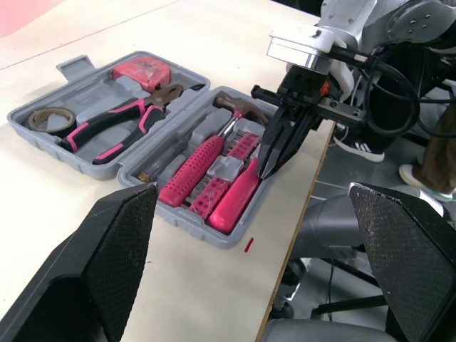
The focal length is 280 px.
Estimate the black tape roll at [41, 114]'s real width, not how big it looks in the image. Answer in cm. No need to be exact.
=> ~4 cm
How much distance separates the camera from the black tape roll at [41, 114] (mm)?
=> ~278 mm
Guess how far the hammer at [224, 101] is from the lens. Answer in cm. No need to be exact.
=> ~34 cm
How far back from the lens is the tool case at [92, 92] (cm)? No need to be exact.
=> ~32 cm
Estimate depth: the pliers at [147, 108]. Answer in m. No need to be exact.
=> ~0.32 m
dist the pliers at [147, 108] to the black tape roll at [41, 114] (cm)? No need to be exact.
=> ~10 cm
